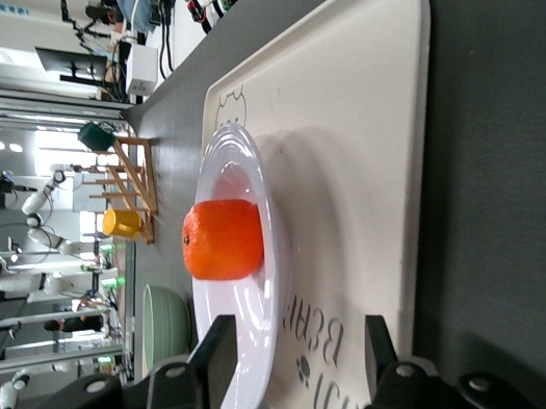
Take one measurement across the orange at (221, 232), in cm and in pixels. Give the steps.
Actual span ≈ 6.0 cm
Edge pixels: (220, 200), (224, 279)
Span in pixels = sqrt((224 - 220)^2 + (279 - 200)^2) = 79 px
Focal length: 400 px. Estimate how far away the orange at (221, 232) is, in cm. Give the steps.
Depth = focal length * actual span / span in pixels = 400 * 6.0 / 79 = 30.4 cm
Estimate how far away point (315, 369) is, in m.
0.249
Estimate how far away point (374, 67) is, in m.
0.201
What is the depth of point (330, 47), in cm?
23.9
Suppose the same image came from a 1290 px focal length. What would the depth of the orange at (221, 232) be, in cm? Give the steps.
Depth = focal length * actual span / span in pixels = 1290 * 6.0 / 79 = 98.0 cm
